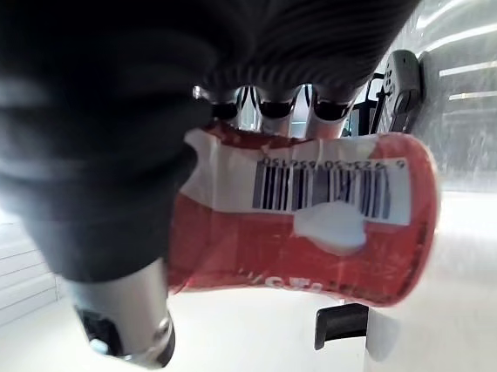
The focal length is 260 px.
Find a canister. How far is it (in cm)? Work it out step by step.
Pixel: (316, 233)
Opposite edges: (299, 290), (310, 139)
Size in the image = √((310 − 299)² + (290 − 139)²) = 151 px
Physical size ≈ 5.2 cm
Distance = focal length × physical size / size in the image = 260 × 5.2 / 151 = 9.0 cm
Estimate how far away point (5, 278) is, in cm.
164.8
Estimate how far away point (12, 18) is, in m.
0.036
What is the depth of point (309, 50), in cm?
7.0
